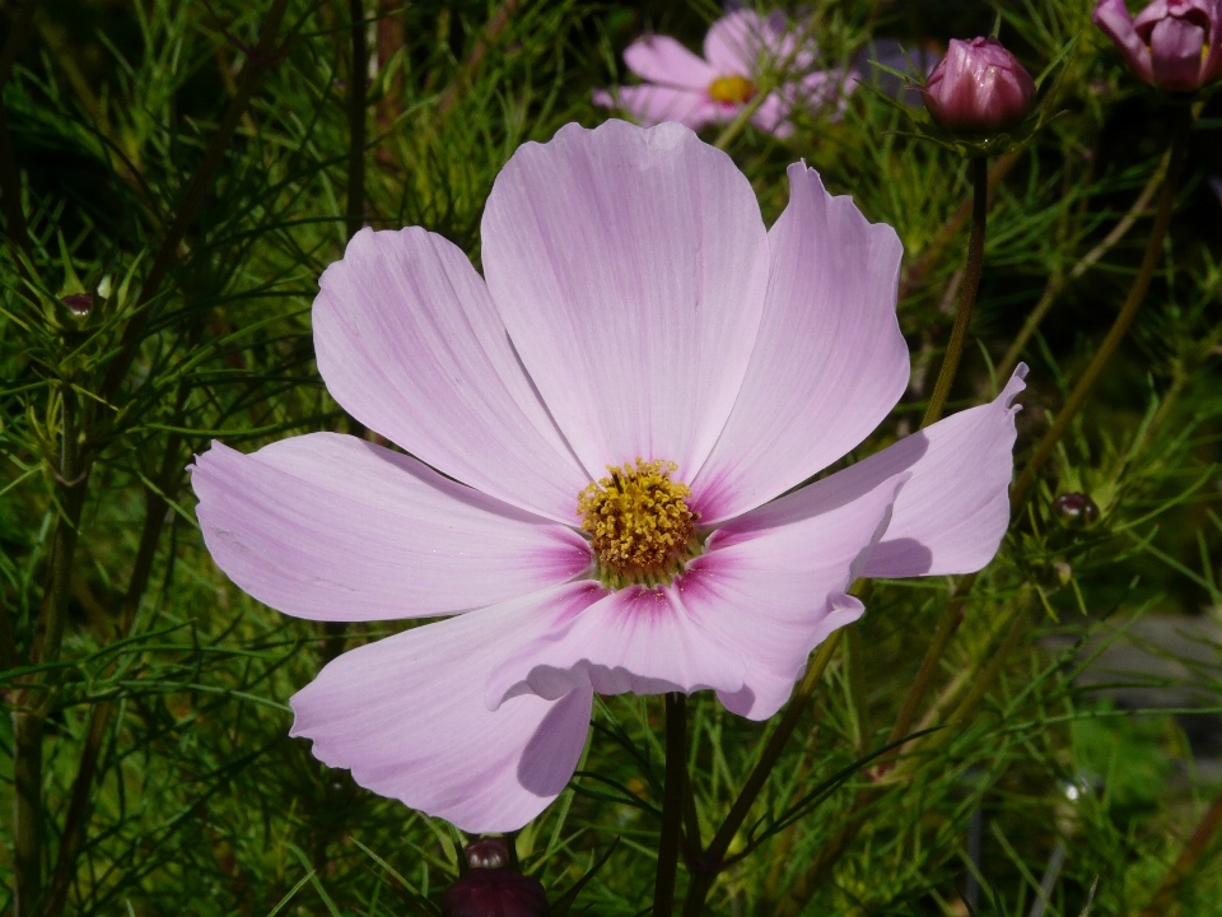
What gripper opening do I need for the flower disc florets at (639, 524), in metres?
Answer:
0.012 metres
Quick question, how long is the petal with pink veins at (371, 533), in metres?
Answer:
0.036 metres
